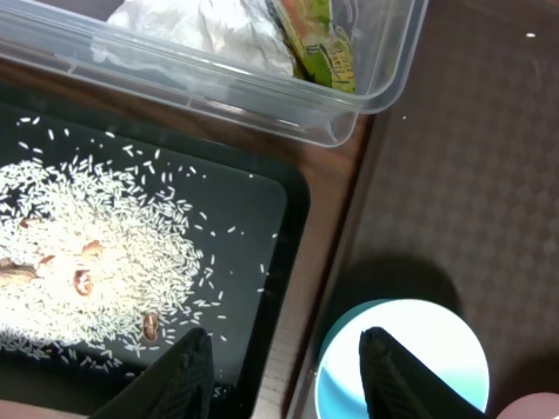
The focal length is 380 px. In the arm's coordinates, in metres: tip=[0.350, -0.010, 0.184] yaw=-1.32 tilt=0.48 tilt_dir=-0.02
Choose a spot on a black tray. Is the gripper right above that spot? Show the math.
Black tray: pixel (263, 252)
Where the gripper would land: (246, 259)
Gap right in the image ≈ 0.012 m
Gap up in the image ≈ 0.005 m
Image right, in the arm's axes = (cos(yaw), sin(yaw)) = (cos(-1.32), sin(-1.32)) = (0.248, -0.969)
Image up, in the arm's axes = (-sin(yaw), cos(yaw)) = (0.969, 0.248)
Move = gap right × image right + gap up × image up = 0.012 × (0.248, -0.969) + 0.005 × (0.969, 0.248) = (0.008, -0.010) m
Target = tip + move = (0.350, -0.010) + (0.008, -0.010) = (0.358, -0.020) m
Distance to move = √(0.008² + (-0.010)²) = 0.013 m
Lined up (within 0.02 m)? 0.013 < 0.02, so yes
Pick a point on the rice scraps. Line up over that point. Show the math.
Rice scraps: pixel (58, 237)
Where the gripper would land: (246, 259)
Gap right in the image ≈ -0.133 m
Gap up in the image ≈ 0.016 m
Image right, in the arm's axes = (cos(yaw), sin(yaw)) = (cos(-1.32), sin(-1.32)) = (0.248, -0.969)
Image up, in the arm's axes = (-sin(yaw), cos(yaw)) = (0.969, 0.248)
Move = gap right × image right + gap up × image up = -0.133 × (0.248, -0.969) + 0.016 × (0.969, 0.248) = (-0.017, 0.133) m
Target = tip + move = (0.350, -0.010) + (-0.017, 0.133) = (0.333, 0.123) m
Distance to move = √((-0.017)² + 0.133²) = 0.134 m
Lined up already (within 0.02 m)? 0.134 ≥ 0.02, so no
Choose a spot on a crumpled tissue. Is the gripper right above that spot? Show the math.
Crumpled tissue: pixel (199, 25)
Where the gripper would land: (246, 259)
Gap right in the image ≈ -0.035 m
Gap up in the image ≈ 0.162 m
Image right, in the arm's axes = (cos(yaw), sin(yaw)) = (cos(-1.32), sin(-1.32)) = (0.248, -0.969)
Image up, in the arm's axes = (-sin(yaw), cos(yaw)) = (0.969, 0.248)
Move = gap right × image right + gap up × image up = -0.035 × (0.248, -0.969) + 0.162 × (0.969, 0.248) = (0.148, 0.074) m
Target = tip + move = (0.350, -0.010) + (0.148, 0.074) = (0.498, 0.064) m
Distance to move = √(0.148² + 0.074²) = 0.165 m
Lined up (within 0.02 m)? 0.165 ≥ 0.02, so no
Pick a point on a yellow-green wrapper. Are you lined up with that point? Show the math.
Yellow-green wrapper: pixel (321, 48)
Where the gripper would land: (246, 259)
Gap right in the image ≈ 0.039 m
Gap up in the image ≈ 0.131 m
Image right, in the arm's axes = (cos(yaw), sin(yaw)) = (cos(-1.32), sin(-1.32)) = (0.248, -0.969)
Image up, in the arm's axes = (-sin(yaw), cos(yaw)) = (0.969, 0.248)
Move = gap right × image right + gap up × image up = 0.039 × (0.248, -0.969) + 0.131 × (0.969, 0.248) = (0.137, -0.005) m
Target = tip + move = (0.350, -0.010) + (0.137, -0.005) = (0.487, -0.015) m
Distance to move = √(0.137² + (-0.005)²) = 0.137 m
Lined up (within 0.02 m)? 0.137 ≥ 0.02, so no
